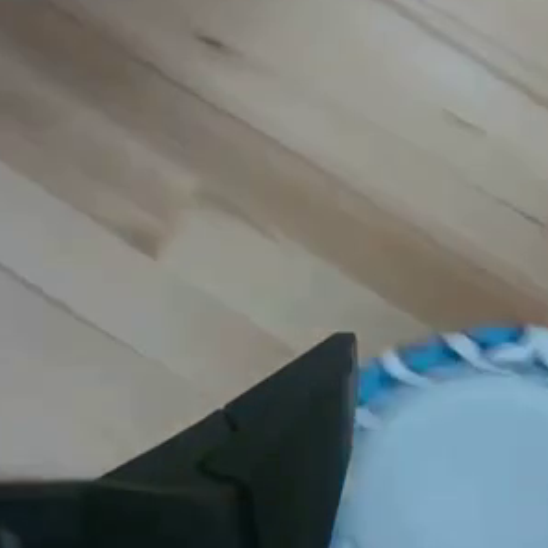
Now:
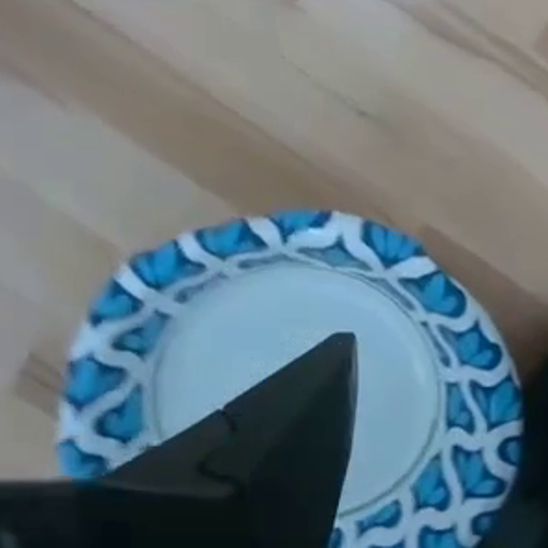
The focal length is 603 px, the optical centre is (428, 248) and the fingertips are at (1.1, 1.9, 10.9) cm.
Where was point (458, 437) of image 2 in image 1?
out of view
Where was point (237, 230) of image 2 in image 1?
[438, 348]
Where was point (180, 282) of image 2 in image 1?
[379, 396]
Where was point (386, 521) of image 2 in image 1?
out of view
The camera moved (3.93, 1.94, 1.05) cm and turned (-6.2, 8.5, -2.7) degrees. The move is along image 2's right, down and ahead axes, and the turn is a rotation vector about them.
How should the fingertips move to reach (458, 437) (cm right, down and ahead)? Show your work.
Match in image 1: out of view, so can't triangulate
Estimated depth ≈ 27.2 cm
Right of the camera = (x - centre x) × depth / focal length = (458 - 428) × 27.2 / 603 = 1.4 cm
Down from the camera = (y - centre y) × depth / focal length = (437 - 248) × 27.2 / 603 = 8.5 cm
From the fingertips = (right, down, depth) - fingertips = (1.4, 8.5, 27.2) - (1.1, 1.9, 10.9) = (0.3, 6.6, 16.3) cm
Would the fingertips close on that exact spot? no
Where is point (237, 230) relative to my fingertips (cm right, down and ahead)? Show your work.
Match in image 1: (438, 348)
Lens distortion: small
Without the rotation = (438, 348) rotated by (6.2, -8.5, 2.7) degrees = (345, 281)
Shift in x = 345 - 237 = 108 px
Pixels from centre = 345 - 428 = -83 px
Depth = (focal length × move right - pixels from centre × move ahead) / shift = (603 × 3.93 - (-83) × 1.05) / 108 = (2369.79 - (-87.15)) / 108 = 2456.94 / 108 = 22.7 cm
Right of the camera = (x - centre x) × depth / focal length = (237 - 428) × 22.7 / 603 = -7.2 cm
Down from the camera = (y - centre y) × depth / focal length = (230 - 248) × 22.7 / 603 = -0.7 cm
From the fingertips = (right, down, depth) - fingertips = (-7.2, -0.7, 22.7) - (1.1, 1.9, 10.9) = (-8.3, -2.6, 11.8) cm
Would the fingertips close on that exact spot? no
